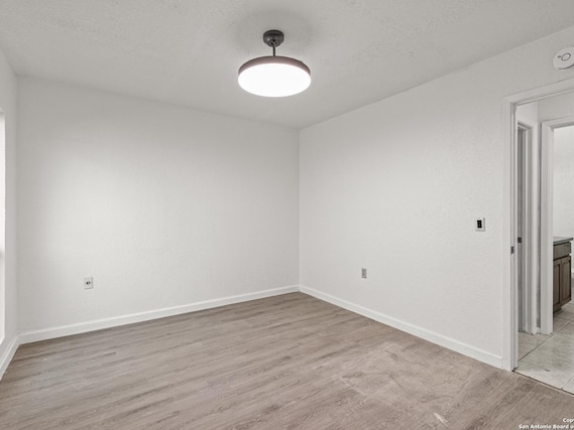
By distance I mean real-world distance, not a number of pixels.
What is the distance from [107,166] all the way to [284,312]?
8.63 ft

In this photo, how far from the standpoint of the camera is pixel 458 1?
74.2 inches

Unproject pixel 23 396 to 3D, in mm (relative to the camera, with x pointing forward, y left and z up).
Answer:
(2108, 1802, -1243)

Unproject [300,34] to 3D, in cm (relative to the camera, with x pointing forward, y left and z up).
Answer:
(222, -9, 128)

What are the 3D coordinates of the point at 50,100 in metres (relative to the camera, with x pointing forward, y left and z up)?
(3.04, 2.33, 1.13)

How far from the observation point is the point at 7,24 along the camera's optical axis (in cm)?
207

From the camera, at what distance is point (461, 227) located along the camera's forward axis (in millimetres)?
2799

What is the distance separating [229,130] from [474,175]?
2912 millimetres

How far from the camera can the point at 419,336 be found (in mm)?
3123

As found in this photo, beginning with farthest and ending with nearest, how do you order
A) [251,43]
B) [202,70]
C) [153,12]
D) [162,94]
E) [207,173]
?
[207,173] > [162,94] > [202,70] > [251,43] > [153,12]

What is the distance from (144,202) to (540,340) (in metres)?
4.29

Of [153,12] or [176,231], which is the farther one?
[176,231]

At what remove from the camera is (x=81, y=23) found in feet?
6.80

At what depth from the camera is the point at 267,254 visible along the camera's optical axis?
4543mm

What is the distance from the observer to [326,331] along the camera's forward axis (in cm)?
327

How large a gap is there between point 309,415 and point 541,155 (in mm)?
3280

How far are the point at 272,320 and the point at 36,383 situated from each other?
2.13 meters

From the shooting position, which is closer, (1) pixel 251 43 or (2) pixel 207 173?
(1) pixel 251 43

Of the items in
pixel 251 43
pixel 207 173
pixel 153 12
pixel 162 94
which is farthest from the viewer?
pixel 207 173

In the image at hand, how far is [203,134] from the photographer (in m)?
3.96

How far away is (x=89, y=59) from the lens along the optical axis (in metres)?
2.59

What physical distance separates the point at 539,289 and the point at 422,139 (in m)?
1.92

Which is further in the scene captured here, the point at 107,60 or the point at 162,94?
the point at 162,94
